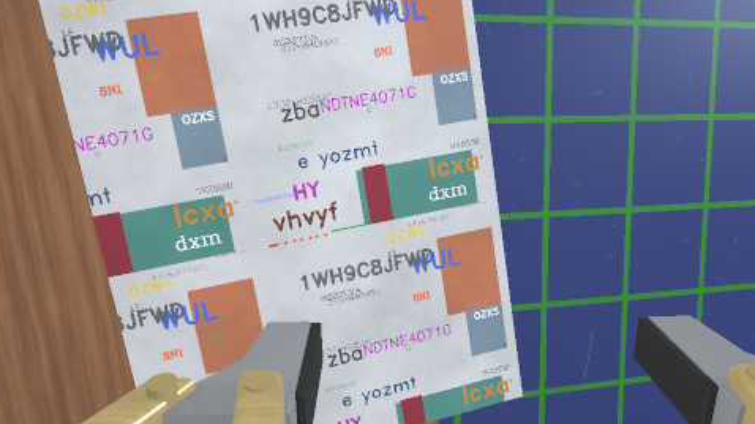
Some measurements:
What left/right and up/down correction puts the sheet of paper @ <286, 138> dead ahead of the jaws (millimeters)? left: 66; up: 12
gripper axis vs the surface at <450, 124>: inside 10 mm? Nope
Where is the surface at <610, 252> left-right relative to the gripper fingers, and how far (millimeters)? right: 124
